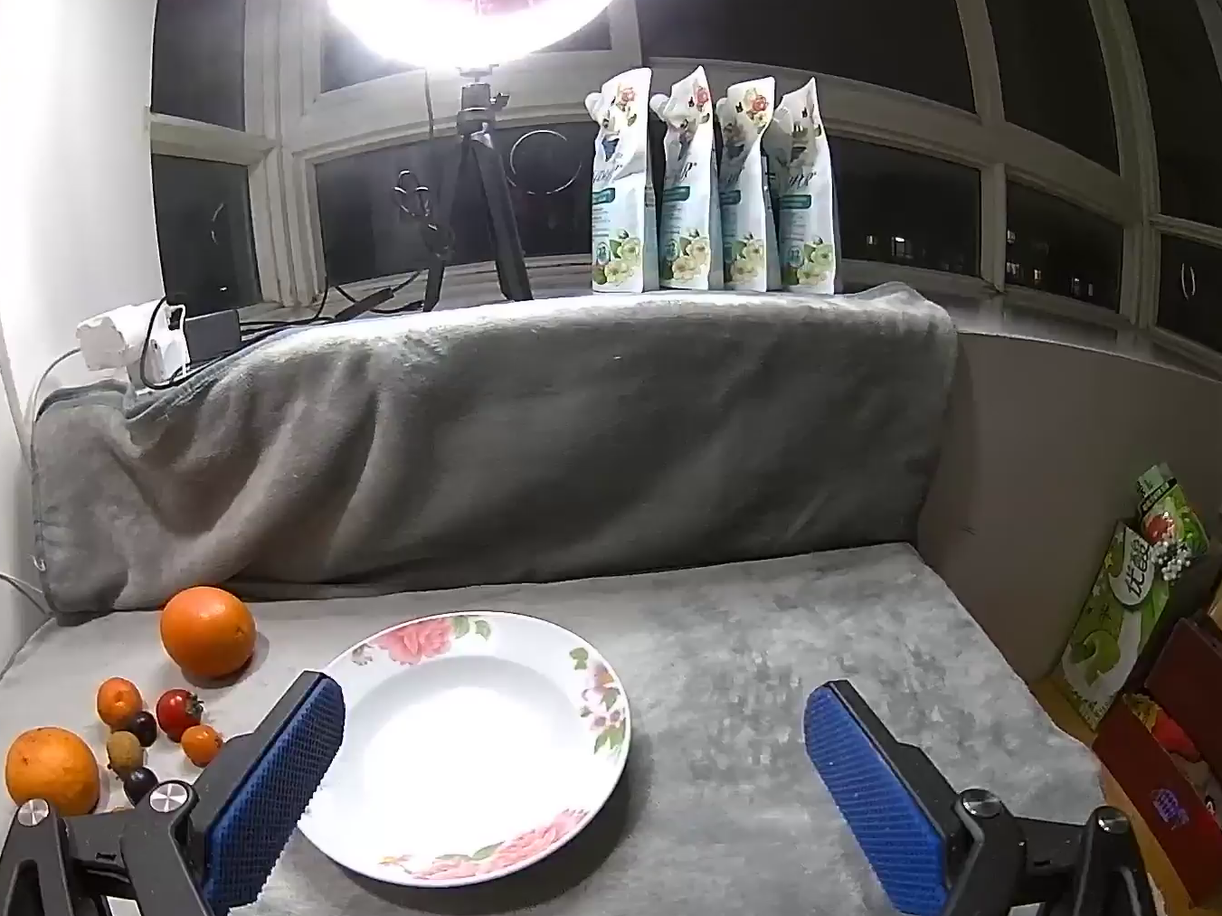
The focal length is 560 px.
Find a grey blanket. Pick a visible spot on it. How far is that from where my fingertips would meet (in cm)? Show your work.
Where the fingertips would meet: pixel (575, 676), depth ≈ 12.9 cm
Grey blanket: pixel (553, 439), depth ≈ 36.6 cm
Ahead = object depth - fingertip depth = 36.6 - 12.9 = 23.7 cm
Right of the fingertips ≈ -1.3 cm
Down from the fingertips ≈ -9.2 cm
Distance = √(ahead² + right² + down²) = √(23.7² + (-1.3)² + (-9.2)²) = 25.5 cm
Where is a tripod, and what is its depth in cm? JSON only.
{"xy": [477, 105], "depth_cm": 36.3}
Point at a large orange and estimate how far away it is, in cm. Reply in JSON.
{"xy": [205, 627], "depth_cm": 30.9}
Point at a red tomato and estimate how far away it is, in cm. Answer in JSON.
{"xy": [181, 709], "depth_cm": 27.5}
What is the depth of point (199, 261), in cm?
76.6
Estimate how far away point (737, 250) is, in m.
0.48
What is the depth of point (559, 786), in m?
0.24
